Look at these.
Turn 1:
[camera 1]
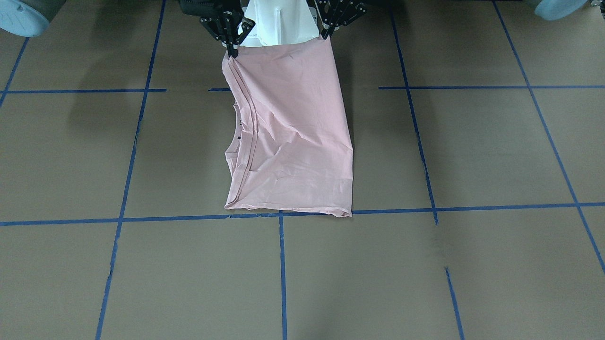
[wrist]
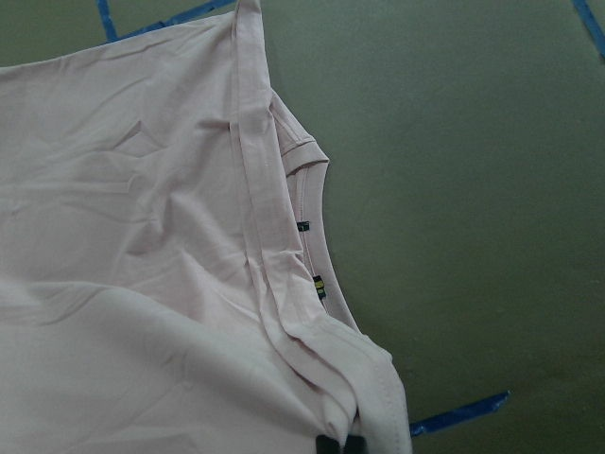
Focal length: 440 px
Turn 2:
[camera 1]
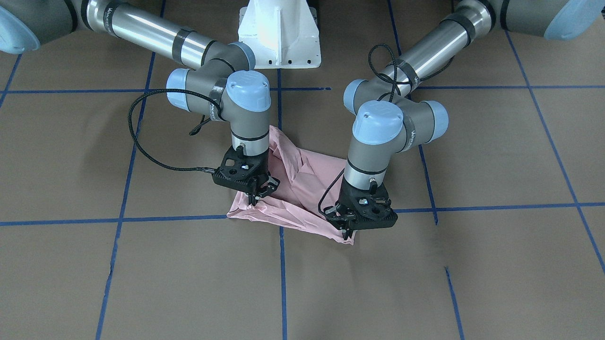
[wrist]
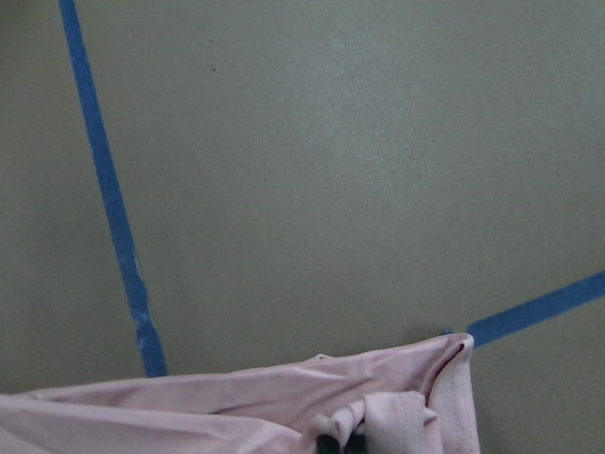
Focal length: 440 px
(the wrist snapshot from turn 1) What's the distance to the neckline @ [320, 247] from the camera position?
The neckline @ [320, 247] lies at roughly 349 mm from the camera.
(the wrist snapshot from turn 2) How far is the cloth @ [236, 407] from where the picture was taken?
The distance between the lens and the cloth @ [236, 407] is 194 mm.
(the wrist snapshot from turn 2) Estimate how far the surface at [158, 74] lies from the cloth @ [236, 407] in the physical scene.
The straight-line distance between the cloth @ [236, 407] and the surface at [158, 74] is 190 mm.
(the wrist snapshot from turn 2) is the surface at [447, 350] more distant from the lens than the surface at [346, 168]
no
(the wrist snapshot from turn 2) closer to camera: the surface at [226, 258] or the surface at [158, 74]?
Between the surface at [226, 258] and the surface at [158, 74], the one that comes first in depth is the surface at [226, 258].
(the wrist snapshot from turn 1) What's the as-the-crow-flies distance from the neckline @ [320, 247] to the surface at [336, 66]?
Straight-line distance, the neckline @ [320, 247] to the surface at [336, 66]: 160 mm.
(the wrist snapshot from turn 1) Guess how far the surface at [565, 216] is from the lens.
From where the picture was taken, the surface at [565, 216] is about 337 mm away.
